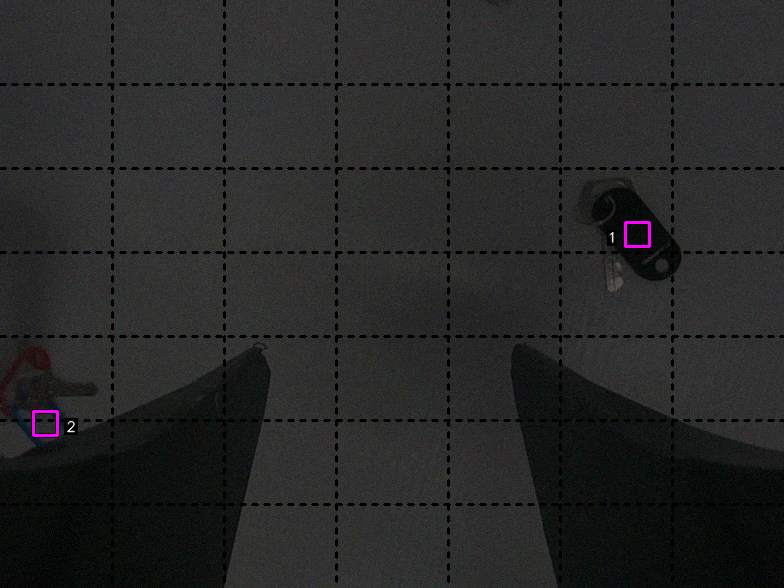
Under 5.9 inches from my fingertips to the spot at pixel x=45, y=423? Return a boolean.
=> False
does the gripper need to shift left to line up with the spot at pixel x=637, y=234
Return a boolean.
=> False
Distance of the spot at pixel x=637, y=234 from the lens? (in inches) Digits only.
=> 8.5
